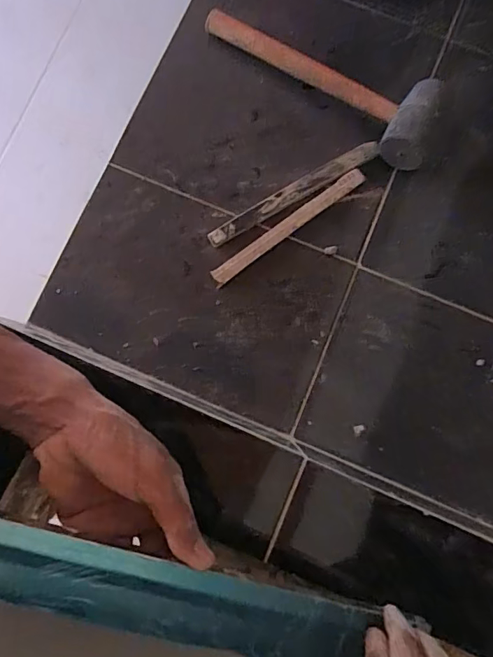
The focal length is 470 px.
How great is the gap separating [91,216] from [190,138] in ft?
0.47

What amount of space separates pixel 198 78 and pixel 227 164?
0.12 m

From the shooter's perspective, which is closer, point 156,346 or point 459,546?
point 459,546

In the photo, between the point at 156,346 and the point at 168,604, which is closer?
the point at 168,604

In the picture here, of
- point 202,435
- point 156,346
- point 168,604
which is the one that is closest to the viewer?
point 168,604

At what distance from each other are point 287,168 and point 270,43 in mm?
148

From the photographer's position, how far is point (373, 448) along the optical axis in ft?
1.57

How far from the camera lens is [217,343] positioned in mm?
488

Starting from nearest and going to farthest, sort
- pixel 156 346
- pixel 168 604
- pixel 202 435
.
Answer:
pixel 168 604 < pixel 202 435 < pixel 156 346

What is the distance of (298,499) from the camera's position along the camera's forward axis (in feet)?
1.23

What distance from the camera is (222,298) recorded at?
0.49 m

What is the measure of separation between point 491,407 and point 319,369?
0.18m

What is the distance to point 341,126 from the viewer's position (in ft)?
1.68

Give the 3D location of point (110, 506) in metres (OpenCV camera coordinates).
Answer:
(-0.093, 0.120, 0.325)

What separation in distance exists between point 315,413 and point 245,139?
312 millimetres

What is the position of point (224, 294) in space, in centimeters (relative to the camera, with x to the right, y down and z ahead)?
(-2.3, -3.6, 49.2)

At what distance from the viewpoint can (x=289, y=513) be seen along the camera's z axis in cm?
37.5

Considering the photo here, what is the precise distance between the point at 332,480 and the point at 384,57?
55.0 cm

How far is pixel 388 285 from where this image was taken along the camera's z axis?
0.51 meters

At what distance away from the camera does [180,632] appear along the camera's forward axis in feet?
1.01

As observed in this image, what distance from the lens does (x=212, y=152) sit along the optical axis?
519 mm

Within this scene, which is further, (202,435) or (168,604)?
(202,435)

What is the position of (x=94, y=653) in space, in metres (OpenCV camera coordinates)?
(-0.125, 0.263, 0.399)
